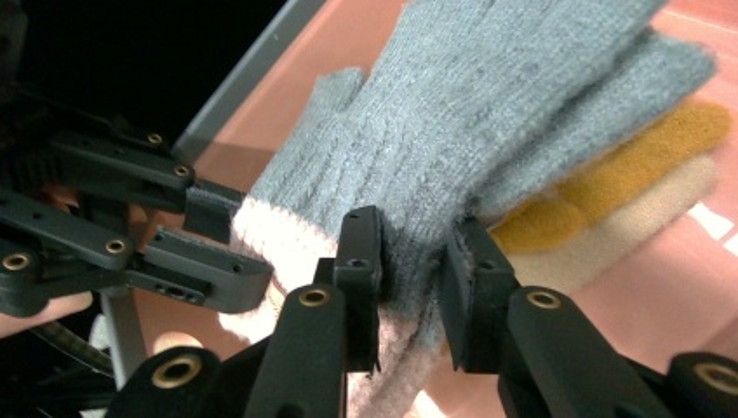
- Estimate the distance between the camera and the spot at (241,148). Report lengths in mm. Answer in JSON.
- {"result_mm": 188}
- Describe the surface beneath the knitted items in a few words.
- A smooth, pinkish surface
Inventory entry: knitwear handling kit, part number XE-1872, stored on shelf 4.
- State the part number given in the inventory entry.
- The part number is XE-1872.
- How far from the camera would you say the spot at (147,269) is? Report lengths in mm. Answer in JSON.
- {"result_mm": 120}
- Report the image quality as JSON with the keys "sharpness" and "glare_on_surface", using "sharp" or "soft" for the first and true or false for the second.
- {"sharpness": "soft", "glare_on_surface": true}
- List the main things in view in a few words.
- Knitted gloves, black robotic grippers
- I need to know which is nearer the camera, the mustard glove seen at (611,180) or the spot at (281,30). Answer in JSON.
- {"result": "mustard glove seen at (611,180)"}
